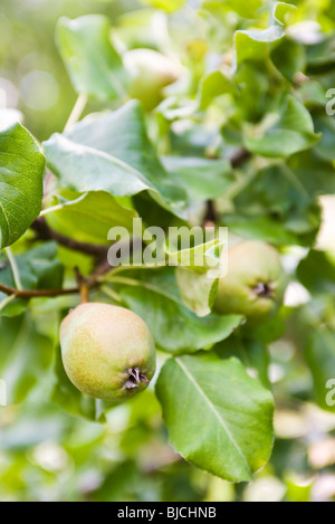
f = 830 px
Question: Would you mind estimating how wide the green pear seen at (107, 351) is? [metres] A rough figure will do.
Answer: 0.05 metres.

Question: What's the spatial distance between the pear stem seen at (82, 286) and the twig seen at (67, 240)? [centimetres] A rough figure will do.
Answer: 5 centimetres.

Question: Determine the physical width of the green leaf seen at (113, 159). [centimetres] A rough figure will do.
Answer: 5 centimetres.

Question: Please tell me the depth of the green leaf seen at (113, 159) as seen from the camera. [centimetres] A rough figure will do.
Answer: 41 centimetres.

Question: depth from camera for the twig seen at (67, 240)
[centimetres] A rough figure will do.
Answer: 47 centimetres.

